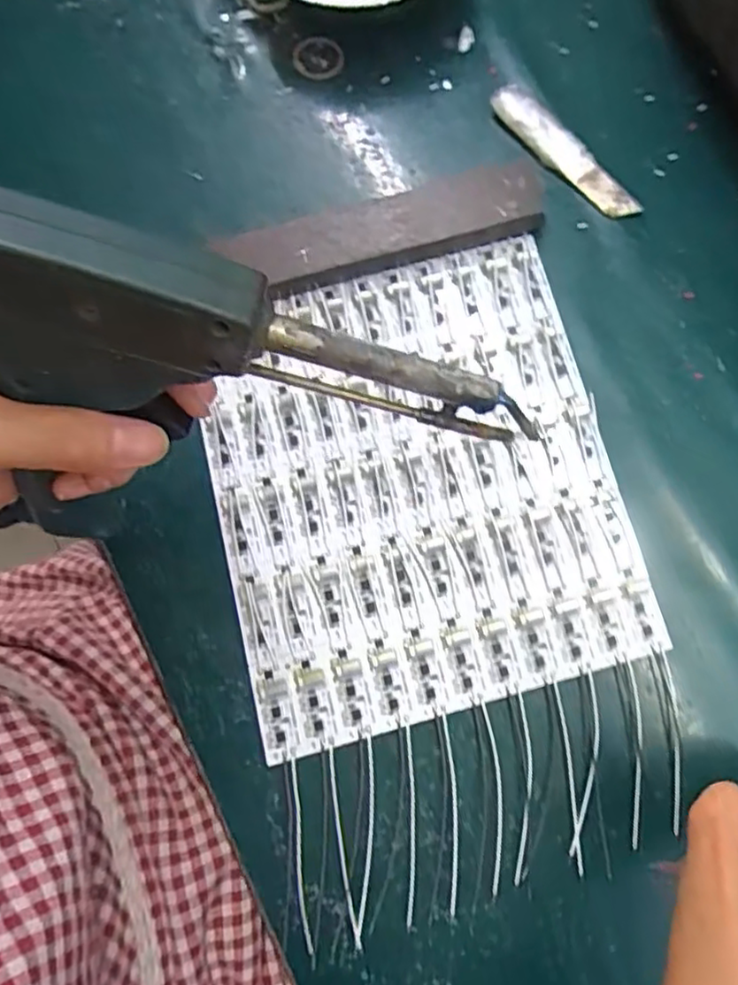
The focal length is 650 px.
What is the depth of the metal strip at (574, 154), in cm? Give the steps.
Endpoints: (499, 89), (628, 217)
Actual size ≈ 10.3 cm
Size in the image = sqrt((628 - 499)^2 + (217 - 89)^2) = 182 px
Distance = focal length * actual size / size in the image = 650 * 10.3 / 182 = 36.8 cm
